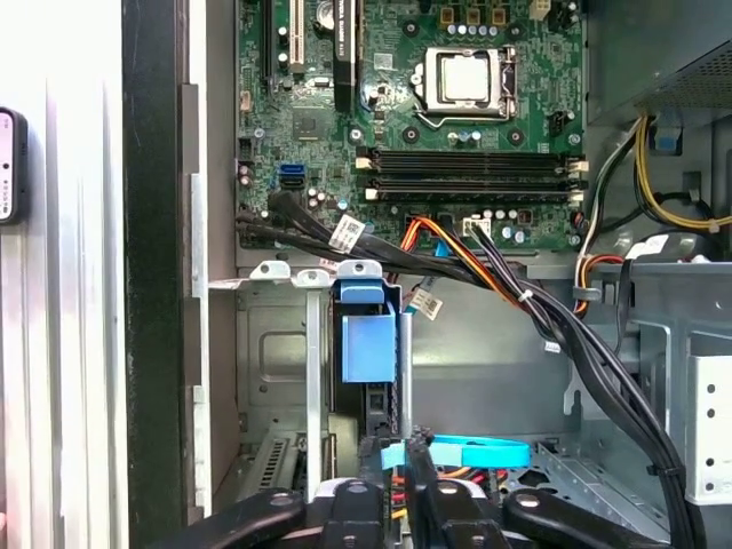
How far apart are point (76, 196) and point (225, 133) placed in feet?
0.42

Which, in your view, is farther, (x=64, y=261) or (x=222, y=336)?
(x=64, y=261)

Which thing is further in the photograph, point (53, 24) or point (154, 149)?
point (53, 24)

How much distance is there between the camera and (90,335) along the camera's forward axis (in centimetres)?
32.4

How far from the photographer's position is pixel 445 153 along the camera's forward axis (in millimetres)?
313

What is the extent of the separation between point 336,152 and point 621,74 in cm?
19.5

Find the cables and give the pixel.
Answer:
(492, 269)

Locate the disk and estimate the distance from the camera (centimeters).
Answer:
(368,344), 17.7 centimeters

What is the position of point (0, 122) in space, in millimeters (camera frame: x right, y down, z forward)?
(-249, -107, 304)

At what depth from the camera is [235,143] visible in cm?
30.8

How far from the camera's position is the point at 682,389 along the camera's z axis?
0.760ft

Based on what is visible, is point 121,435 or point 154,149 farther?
point 121,435

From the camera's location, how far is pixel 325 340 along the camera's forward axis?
0.590ft

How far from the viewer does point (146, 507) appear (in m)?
0.16

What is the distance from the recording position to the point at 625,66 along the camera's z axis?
291 mm

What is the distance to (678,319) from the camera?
0.767ft

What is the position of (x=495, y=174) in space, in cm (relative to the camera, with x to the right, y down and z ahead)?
(9.0, -7.3, 31.5)

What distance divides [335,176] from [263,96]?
7.4 cm

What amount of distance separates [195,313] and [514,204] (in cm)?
23.8
